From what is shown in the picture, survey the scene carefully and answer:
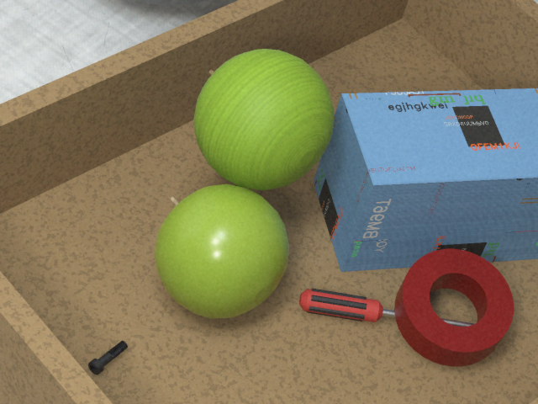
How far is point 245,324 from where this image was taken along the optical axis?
0.74 metres

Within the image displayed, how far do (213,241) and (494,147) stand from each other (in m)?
0.17

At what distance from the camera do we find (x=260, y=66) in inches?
27.54

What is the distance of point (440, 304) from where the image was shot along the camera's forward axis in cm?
77.7

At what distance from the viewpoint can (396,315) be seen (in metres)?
0.75

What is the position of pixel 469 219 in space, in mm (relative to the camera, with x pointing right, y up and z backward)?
(110, -9, -765)

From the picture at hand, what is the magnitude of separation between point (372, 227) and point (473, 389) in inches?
4.01

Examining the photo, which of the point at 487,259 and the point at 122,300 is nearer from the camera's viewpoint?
the point at 122,300

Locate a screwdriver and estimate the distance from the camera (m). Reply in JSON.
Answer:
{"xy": [350, 306], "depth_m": 0.749}

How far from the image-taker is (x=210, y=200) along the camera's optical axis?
0.70m

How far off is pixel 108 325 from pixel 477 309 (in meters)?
0.20

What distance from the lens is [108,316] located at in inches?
28.71

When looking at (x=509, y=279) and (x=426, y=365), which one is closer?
(x=426, y=365)

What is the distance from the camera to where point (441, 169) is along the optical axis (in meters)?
0.74

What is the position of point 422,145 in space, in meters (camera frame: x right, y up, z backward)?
(0.083, 0.031, -0.747)

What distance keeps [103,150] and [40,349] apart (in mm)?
191

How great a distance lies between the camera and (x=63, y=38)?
33.94 inches

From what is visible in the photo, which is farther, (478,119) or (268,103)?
(478,119)
